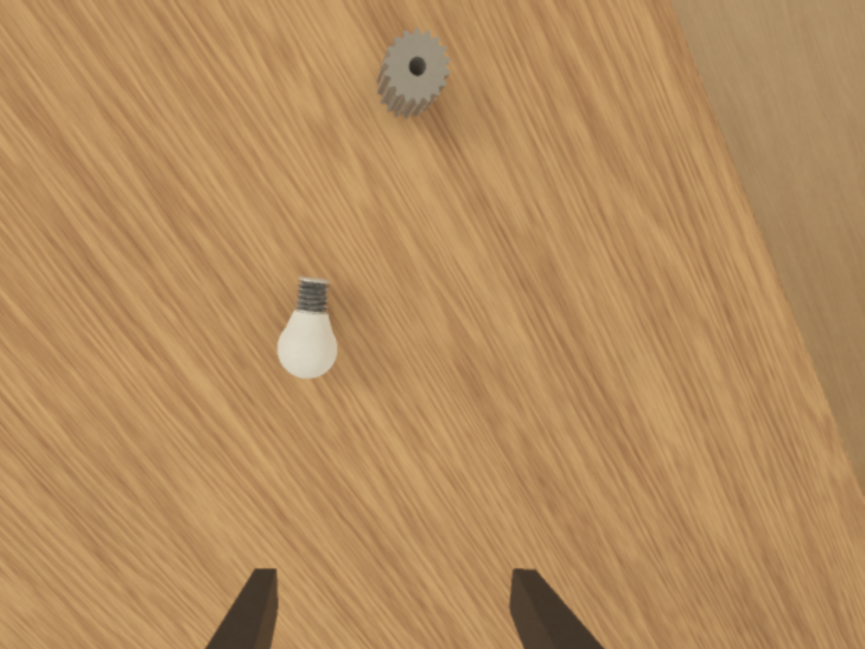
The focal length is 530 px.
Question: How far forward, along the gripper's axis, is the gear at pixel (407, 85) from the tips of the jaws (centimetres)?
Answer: 6.4

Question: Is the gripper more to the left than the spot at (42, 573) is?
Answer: No.

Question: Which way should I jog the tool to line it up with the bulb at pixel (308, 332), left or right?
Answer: left

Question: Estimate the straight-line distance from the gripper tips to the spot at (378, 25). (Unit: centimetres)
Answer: 17.9

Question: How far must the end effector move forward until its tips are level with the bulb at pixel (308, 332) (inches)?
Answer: 2.5

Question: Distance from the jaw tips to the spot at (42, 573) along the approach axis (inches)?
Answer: 2.8

